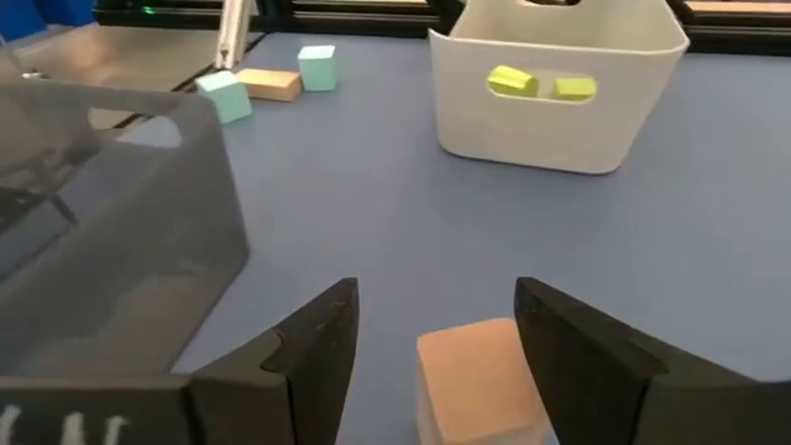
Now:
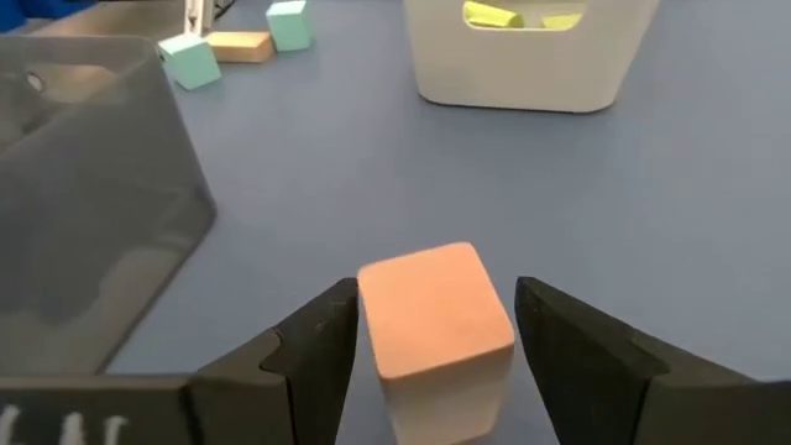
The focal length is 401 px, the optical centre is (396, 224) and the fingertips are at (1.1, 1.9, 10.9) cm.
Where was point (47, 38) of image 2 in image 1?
[108, 85]
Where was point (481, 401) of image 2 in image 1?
out of view
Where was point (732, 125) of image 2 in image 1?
[731, 192]
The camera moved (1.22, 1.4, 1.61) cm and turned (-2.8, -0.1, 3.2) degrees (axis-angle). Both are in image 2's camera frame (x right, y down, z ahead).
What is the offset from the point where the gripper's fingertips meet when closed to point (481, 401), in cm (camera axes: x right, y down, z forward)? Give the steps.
In image 1: out of view, so can't triangulate
Depth: about 10.2 cm
Right of the camera = (x - centre x) * depth / focal length = (481 - 396) * 10.2 / 401 = 2.2 cm
Down from the camera = (y - centre y) * depth / focal length = (401 - 224) * 10.2 / 401 = 4.5 cm
Offset = (right, down, depth) - fingertips = (2.2, 4.5, 10.2) - (1.1, 1.9, 10.9) = (1.1, 2.6, -0.7) cm
Between the fingers? no
